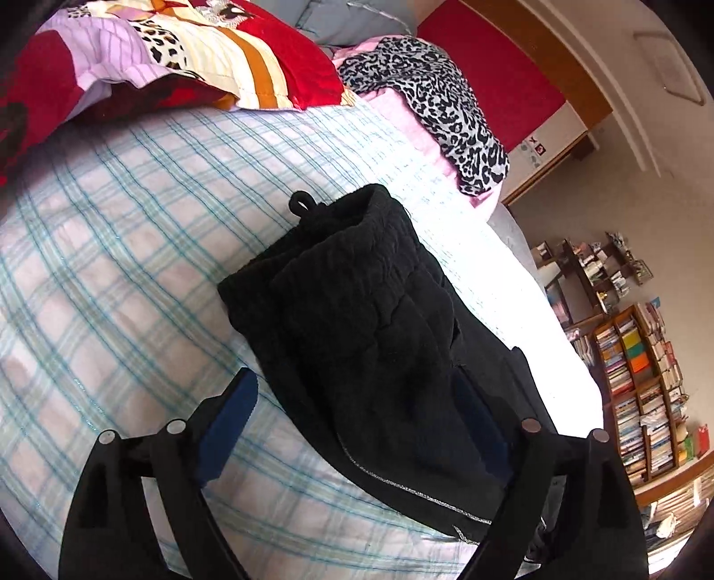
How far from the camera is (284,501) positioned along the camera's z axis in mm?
107

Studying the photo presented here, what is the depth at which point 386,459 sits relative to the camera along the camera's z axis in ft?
0.446

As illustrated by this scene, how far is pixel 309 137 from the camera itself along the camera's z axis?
0.953ft

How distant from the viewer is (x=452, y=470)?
139 mm

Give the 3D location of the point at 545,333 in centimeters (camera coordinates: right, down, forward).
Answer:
(44.8, 9.4, 52.5)

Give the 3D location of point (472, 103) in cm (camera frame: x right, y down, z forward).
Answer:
(44.7, -71.9, 78.4)

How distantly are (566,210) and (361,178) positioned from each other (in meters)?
4.767

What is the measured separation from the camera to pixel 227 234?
160mm

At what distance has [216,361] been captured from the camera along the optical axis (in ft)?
0.406

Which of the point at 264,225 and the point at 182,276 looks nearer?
the point at 182,276

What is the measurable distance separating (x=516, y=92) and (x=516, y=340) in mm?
3369

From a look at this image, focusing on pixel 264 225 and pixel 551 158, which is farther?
pixel 551 158

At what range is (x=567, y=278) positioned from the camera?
2.847 m

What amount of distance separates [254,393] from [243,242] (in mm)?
105

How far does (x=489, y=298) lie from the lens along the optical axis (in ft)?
1.402

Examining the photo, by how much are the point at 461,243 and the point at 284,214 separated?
13.27 inches

